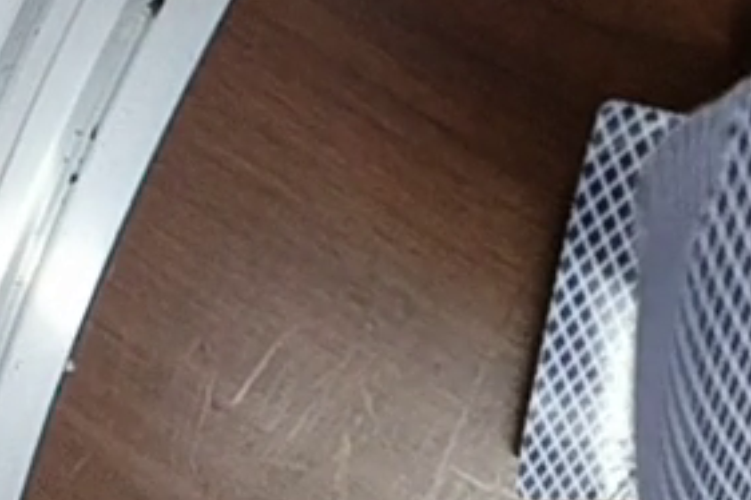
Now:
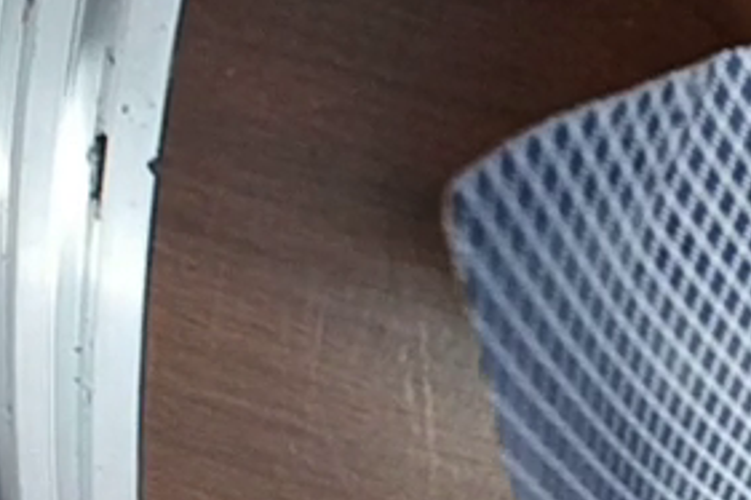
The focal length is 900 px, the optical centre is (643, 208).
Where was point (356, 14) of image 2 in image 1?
out of view
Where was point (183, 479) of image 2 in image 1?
[163, 229]
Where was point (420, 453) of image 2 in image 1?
[373, 237]
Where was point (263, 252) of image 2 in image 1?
[307, 48]
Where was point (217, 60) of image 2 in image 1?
out of view
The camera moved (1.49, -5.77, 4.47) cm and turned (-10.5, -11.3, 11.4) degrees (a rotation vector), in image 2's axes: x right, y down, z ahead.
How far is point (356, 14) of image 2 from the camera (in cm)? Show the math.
Same point in image 1: out of view, so can't triangulate
Depth ≈ 11.3 cm
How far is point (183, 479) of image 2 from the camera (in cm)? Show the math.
Same point in image 1: (163, 229)
Lens distortion: too large to triangulate
Depth ≈ 13.5 cm
